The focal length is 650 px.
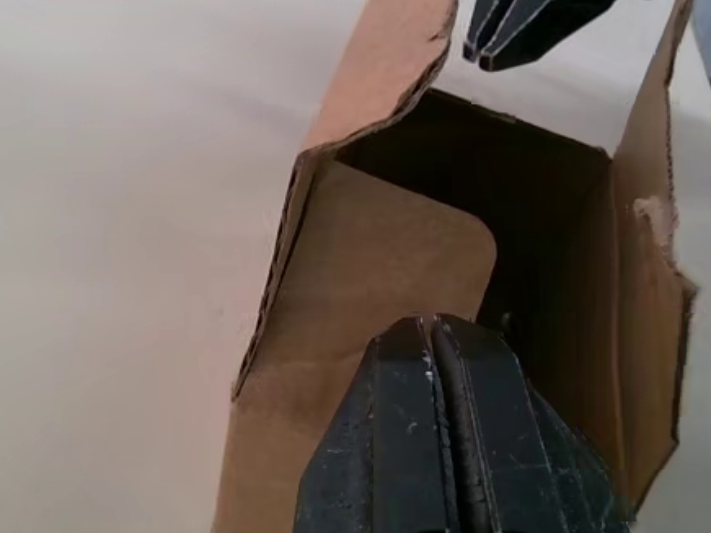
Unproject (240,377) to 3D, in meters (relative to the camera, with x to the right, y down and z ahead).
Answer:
(-0.020, 0.020, 0.113)

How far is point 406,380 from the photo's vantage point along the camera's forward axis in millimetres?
71

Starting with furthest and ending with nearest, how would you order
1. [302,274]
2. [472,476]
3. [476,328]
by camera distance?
[302,274] > [476,328] > [472,476]

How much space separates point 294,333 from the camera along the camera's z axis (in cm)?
11.4

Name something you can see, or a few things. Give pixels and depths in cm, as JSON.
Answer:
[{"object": "box", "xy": [336, 305], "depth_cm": 11.2}]

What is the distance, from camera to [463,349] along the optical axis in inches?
3.00

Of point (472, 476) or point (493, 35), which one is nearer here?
point (472, 476)

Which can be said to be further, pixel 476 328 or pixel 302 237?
pixel 302 237

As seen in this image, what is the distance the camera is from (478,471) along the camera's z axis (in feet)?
0.199

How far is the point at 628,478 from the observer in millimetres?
95

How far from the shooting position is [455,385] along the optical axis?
71 mm

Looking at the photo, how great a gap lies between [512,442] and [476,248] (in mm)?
55

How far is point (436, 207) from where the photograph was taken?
0.365ft

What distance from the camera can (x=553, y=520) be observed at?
2.21 inches

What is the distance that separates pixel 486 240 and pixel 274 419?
49mm

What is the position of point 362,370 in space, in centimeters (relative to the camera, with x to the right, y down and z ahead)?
(0.1, 1.3, 7.9)

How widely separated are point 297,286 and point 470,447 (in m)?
0.060

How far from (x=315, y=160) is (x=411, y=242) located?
0.021m
